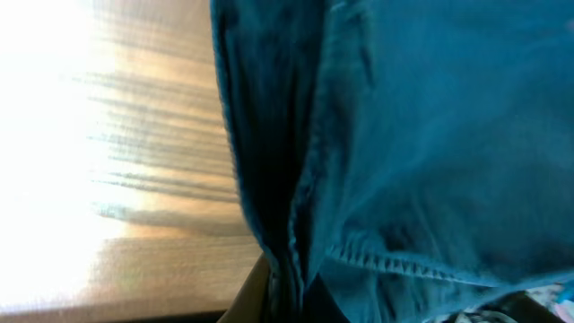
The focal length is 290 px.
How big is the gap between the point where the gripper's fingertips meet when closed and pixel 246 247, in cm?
17.3

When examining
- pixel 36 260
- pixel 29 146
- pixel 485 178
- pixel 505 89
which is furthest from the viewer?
pixel 485 178

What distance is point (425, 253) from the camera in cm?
26.4

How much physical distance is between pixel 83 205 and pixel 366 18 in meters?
0.238

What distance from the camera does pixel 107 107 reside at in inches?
7.25

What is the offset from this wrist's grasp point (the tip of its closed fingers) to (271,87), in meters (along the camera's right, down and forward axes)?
(-0.010, -0.087, 0.110)

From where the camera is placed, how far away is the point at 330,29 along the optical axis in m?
0.203

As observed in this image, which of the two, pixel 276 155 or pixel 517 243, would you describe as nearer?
pixel 276 155

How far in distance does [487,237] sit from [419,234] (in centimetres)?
7.9

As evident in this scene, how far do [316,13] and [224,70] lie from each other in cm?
7.4

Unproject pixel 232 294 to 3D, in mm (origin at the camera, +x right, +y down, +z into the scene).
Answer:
(-52, 125, 275)

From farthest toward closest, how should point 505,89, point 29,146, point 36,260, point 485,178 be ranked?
1. point 485,178
2. point 505,89
3. point 36,260
4. point 29,146

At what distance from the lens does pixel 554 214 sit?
0.285 meters

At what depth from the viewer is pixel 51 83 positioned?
0.170 m

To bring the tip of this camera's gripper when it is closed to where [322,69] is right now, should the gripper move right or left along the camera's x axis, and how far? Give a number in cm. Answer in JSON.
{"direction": "right", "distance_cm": 2.6}

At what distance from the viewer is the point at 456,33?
22.3 cm

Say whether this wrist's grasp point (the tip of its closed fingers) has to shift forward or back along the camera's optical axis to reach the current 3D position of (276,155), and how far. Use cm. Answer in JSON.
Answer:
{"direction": "forward", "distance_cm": 11.7}

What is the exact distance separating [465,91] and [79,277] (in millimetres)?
342

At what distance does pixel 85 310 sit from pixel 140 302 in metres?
0.039

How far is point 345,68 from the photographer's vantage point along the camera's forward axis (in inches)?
8.38

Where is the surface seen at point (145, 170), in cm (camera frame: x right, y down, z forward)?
(-10.1, 0.6, 20.7)

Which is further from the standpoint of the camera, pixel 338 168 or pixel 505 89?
pixel 505 89

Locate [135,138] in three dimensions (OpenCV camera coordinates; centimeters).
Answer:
(-10.3, -1.6, 19.7)

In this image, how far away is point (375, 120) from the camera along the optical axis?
0.743ft

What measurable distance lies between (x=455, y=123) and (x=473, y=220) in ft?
0.323

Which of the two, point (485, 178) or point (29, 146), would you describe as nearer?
point (29, 146)

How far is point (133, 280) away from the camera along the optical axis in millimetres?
235
